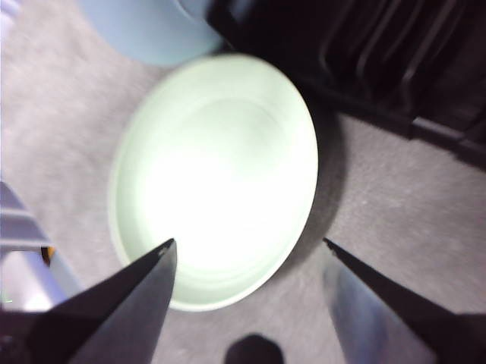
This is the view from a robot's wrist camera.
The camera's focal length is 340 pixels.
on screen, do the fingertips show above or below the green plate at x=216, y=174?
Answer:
In the image, the fingertips are below the green plate at x=216, y=174.
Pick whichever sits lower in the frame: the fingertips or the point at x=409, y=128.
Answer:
In the frame, the fingertips appear lower than the point at x=409, y=128.
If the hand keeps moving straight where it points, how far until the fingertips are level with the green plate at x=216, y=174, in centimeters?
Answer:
Moving straight along its axis, the tool tip reaches the level of the green plate at x=216, y=174 after 16.3 cm.
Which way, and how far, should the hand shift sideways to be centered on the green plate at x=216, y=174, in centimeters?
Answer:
To line the gripper up with the green plate at x=216, y=174, it needs to move 2.7 cm left.
